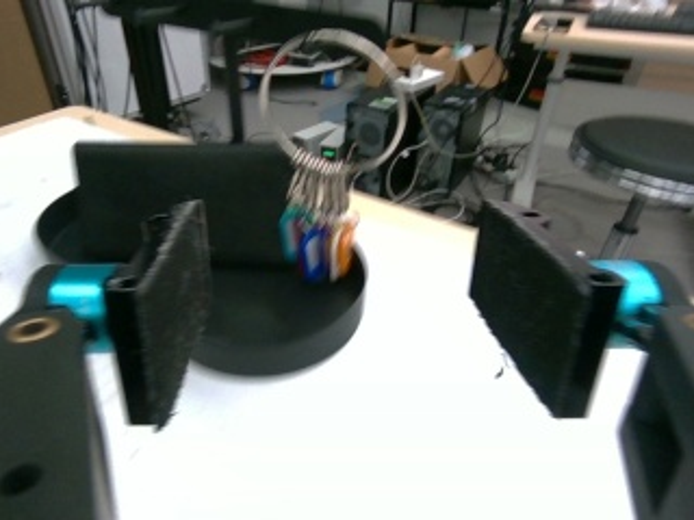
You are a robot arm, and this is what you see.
**For this image, is pixel (508, 401) less than 4.8 inches away from the camera? True or false?**
False

**Report the point-to-point distance between pixel (551, 22) and pixel (647, 124).**
17.0 inches

**Which is nearer to us in this shot, pixel (551, 22) or pixel (647, 124)?**
Pixel (647, 124)

**the depth at pixel (415, 497)?**
9.4 inches

**Tell me which of pixel (573, 159) and pixel (625, 326) is more distant from the lens.**
Pixel (573, 159)

**What's the camera depth reading for pixel (517, 358)?**
4.0 inches

**How far off is pixel (415, 497) from pixel (517, 358)?**
6.7 inches

